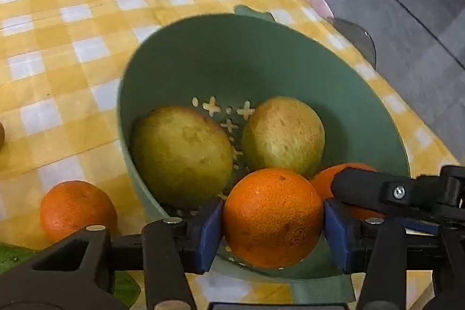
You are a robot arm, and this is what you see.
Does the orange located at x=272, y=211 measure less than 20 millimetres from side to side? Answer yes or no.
No.
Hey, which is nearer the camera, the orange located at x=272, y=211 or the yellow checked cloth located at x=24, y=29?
The orange is nearer the lens.
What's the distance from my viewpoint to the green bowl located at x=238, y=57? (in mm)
That's 269 millimetres.
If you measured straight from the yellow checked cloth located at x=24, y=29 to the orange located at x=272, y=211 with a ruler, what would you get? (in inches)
About 11.0 inches apart.
